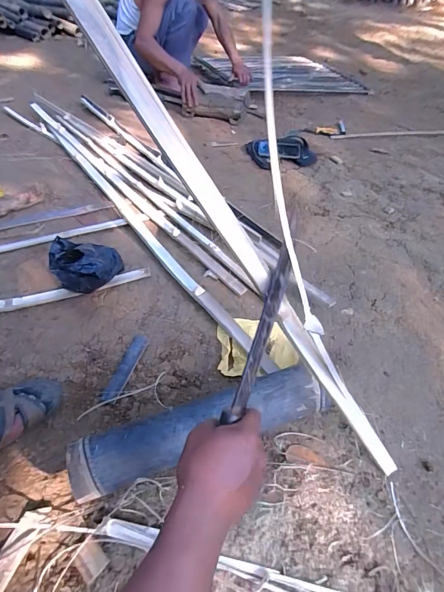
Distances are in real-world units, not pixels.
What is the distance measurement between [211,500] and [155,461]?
266mm

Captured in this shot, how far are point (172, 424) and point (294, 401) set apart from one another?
21.5cm

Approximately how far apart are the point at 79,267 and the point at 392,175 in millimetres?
1241

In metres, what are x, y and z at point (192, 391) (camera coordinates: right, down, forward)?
(-0.061, 0.197, 0.744)

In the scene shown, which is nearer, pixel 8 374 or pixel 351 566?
pixel 351 566

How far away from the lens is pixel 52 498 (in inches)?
23.77

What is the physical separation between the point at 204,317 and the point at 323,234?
513mm

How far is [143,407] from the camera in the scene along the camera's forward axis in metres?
0.717

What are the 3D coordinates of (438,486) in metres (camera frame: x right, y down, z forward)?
(0.371, 0.328, 0.618)

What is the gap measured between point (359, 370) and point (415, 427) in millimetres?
144

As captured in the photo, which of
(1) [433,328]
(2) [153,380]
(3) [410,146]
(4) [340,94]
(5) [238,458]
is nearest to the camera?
(5) [238,458]

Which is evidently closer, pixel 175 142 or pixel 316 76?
pixel 175 142

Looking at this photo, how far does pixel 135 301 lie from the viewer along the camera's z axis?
2.984ft

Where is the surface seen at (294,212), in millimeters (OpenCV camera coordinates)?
(248, -285, 1226)

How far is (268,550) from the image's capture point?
0.553 m

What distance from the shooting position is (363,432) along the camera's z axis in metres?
0.573

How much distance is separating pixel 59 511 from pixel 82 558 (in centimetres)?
8.7

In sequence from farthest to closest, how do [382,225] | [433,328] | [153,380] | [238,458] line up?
[382,225] > [433,328] > [153,380] > [238,458]

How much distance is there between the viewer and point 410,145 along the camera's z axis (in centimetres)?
166.3

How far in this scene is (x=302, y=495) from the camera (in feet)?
1.978

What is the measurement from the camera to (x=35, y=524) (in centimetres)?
56.1

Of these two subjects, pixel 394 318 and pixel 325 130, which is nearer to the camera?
pixel 394 318

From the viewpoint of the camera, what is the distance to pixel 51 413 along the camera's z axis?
70.9 centimetres
